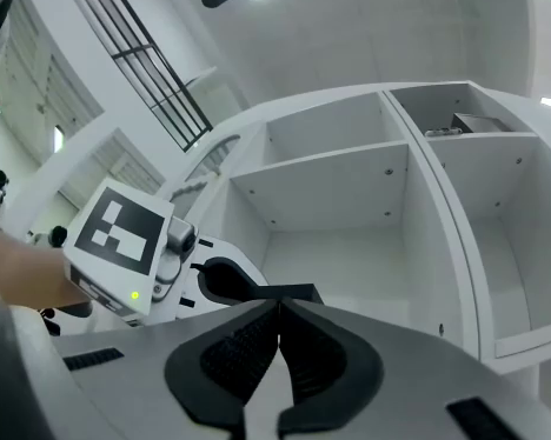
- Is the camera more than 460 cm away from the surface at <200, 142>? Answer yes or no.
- No.
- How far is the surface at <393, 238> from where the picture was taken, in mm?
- 388 mm.
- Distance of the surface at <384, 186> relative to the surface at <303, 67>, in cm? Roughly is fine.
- 369 cm.
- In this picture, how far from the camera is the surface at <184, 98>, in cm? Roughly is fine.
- 228 cm.
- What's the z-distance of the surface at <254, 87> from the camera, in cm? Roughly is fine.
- 315 cm.
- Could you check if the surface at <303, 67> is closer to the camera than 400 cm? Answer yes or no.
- Yes.
